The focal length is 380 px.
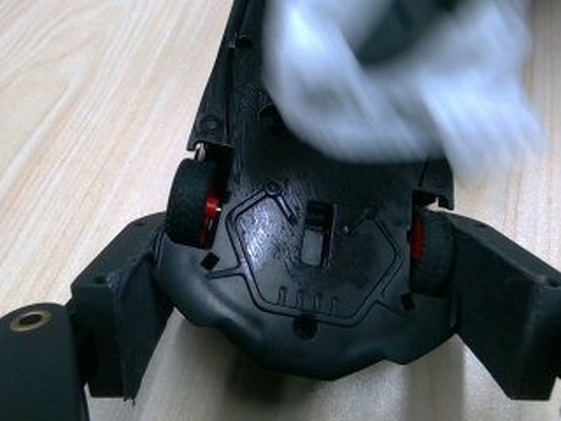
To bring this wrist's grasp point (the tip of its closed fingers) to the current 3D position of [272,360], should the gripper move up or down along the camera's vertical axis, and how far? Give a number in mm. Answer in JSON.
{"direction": "down", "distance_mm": 20}

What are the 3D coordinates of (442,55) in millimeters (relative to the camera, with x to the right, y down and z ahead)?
(30, -29, 72)

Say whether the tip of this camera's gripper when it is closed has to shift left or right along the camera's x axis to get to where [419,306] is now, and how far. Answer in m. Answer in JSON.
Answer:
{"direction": "right", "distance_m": 0.021}

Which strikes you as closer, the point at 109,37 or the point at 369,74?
the point at 369,74

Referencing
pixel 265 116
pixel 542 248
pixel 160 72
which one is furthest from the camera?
pixel 160 72

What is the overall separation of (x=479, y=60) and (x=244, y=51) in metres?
0.05

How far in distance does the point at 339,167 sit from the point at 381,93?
18mm

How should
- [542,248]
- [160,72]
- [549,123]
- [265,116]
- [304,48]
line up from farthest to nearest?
1. [160,72]
2. [549,123]
3. [542,248]
4. [265,116]
5. [304,48]

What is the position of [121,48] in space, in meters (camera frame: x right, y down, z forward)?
(-0.071, -0.072, 0.167)

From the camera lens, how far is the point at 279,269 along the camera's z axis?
0.08 m

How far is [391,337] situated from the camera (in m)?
0.07

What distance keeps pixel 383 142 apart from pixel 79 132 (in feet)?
0.39

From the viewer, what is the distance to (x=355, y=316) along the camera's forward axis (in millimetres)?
74

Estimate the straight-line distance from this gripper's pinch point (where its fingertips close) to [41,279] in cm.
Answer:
8.2

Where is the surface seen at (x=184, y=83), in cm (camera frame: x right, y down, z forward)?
(-3.9, -5.2, 15.4)

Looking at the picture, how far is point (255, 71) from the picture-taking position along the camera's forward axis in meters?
0.09

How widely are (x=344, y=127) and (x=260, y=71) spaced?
29 millimetres

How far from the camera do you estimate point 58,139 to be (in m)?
0.14

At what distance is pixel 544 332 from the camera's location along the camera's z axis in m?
0.06

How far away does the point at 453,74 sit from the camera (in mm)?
72

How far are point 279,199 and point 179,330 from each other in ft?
0.17

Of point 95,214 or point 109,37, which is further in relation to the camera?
point 109,37

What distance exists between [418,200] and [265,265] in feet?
0.13

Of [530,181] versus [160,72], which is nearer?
[530,181]

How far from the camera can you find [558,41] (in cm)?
15.4

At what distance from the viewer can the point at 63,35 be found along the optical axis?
0.571 ft

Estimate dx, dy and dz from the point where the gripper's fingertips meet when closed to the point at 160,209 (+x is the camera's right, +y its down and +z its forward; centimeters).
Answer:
(-4.6, -0.8, 1.2)
